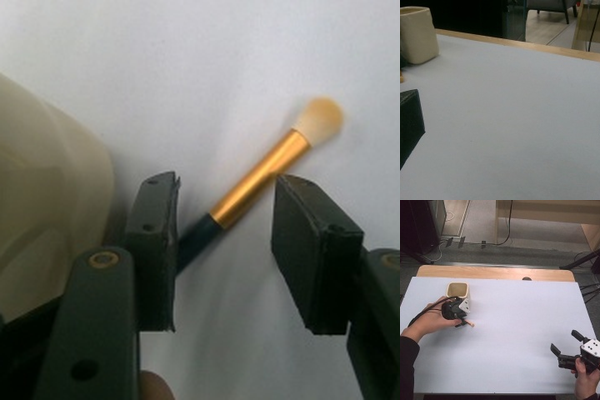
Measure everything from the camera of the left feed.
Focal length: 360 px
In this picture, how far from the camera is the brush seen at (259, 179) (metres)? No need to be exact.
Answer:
I'd estimate 0.11 m.
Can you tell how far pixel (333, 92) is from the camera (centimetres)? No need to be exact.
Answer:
About 11 cm.
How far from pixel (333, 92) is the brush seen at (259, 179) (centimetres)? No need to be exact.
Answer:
Close to 4 cm.
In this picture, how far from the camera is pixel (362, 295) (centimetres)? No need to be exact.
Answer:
Depth: 7 cm.
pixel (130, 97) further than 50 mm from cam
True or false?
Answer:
true
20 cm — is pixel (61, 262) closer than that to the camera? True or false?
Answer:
true
